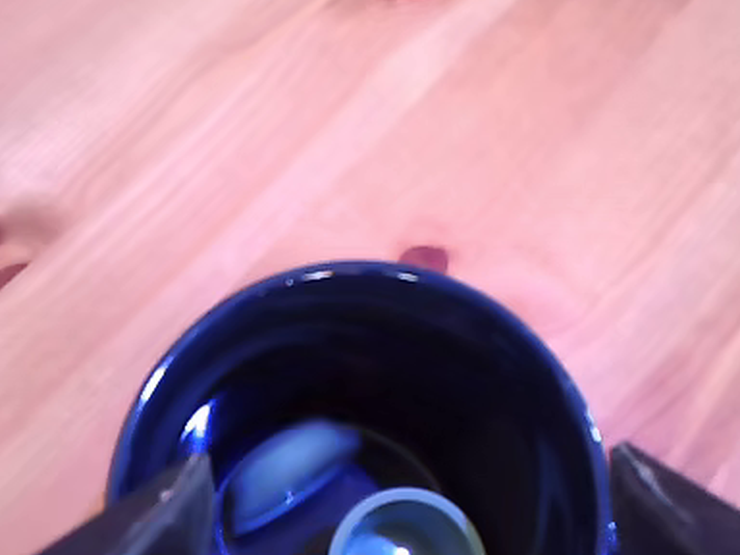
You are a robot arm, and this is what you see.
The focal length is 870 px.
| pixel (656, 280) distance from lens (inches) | 10.6 |
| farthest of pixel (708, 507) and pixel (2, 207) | pixel (2, 207) |
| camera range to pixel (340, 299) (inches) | 6.3 |
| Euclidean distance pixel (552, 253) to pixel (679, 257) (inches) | 1.6 |
